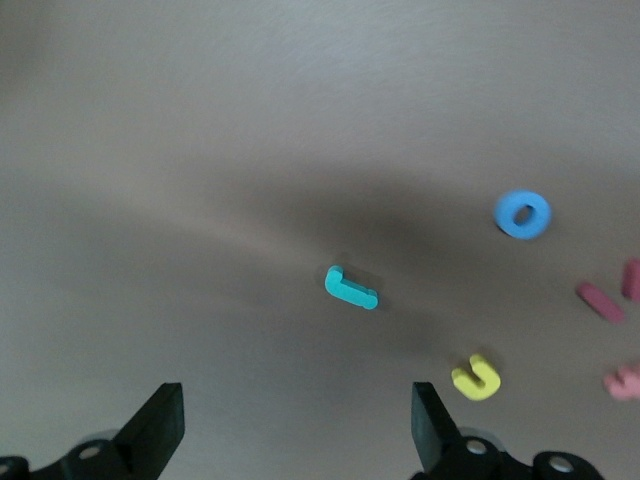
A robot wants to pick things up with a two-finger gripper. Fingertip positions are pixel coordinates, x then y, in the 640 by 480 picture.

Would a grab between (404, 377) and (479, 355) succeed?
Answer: No

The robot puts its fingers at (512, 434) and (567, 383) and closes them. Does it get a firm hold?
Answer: No

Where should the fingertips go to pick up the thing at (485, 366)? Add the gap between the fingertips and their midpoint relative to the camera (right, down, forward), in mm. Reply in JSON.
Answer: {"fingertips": [[438, 389], [512, 363]], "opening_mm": 47, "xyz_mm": [92, 80, 234]}

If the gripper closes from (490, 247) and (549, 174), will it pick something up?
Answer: Yes

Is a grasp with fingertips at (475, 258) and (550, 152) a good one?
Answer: Yes

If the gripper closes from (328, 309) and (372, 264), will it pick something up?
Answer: Yes

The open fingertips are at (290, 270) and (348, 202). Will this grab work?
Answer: No

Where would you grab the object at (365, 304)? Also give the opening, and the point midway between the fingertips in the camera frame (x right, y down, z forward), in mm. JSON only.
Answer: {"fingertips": [[332, 310], [368, 264]], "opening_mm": 35, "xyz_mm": [15, 25, 221]}

